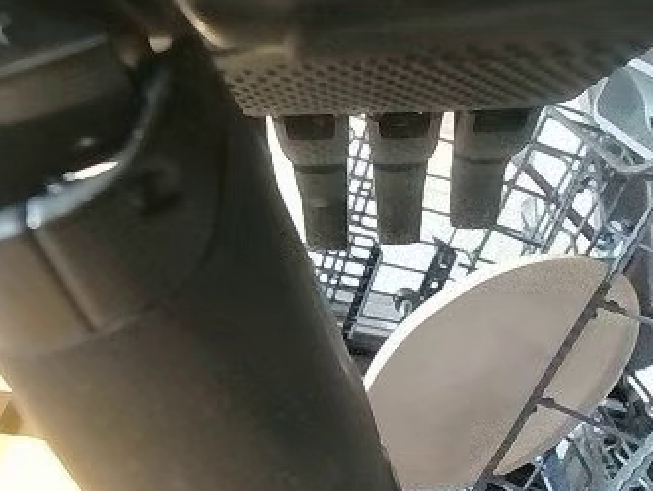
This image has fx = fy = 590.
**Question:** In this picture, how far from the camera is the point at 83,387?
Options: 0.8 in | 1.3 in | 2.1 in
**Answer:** 2.1 in

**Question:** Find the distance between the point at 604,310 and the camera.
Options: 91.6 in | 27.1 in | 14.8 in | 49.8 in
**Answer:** 14.8 in

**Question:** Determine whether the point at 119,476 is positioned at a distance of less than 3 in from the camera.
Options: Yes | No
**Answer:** Yes

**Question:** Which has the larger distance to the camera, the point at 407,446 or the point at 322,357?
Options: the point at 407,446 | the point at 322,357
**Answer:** the point at 407,446

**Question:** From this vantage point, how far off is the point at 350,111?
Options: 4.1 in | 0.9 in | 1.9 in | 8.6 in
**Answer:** 4.1 in

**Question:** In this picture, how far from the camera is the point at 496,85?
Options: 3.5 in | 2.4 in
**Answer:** 3.5 in

